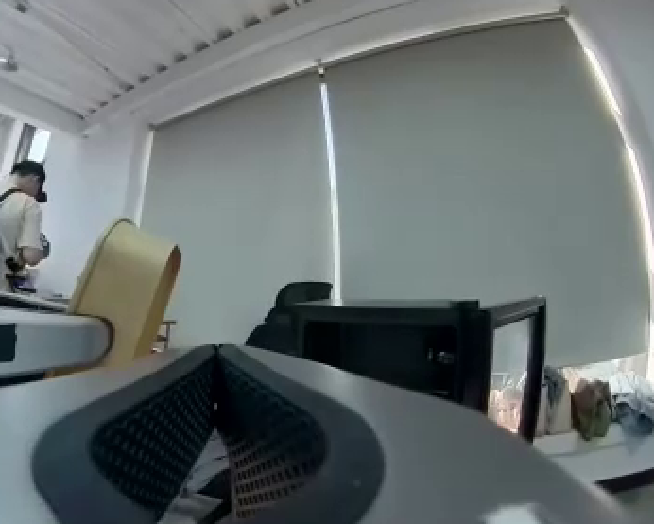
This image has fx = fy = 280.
Question: Who is nearer to the camera, the spot at pixel 324,320 or the spot at pixel 437,152?
Answer: spot at pixel 324,320

Question: Estimate the distance from the camera to the spot at pixel 240,125. Give it in feet. Digits only.
Answer: 6.2

Question: I'm wondering how far the spot at pixel 411,182 is from the spot at pixel 437,152. Give it in feet. Digits only.
Answer: 0.7

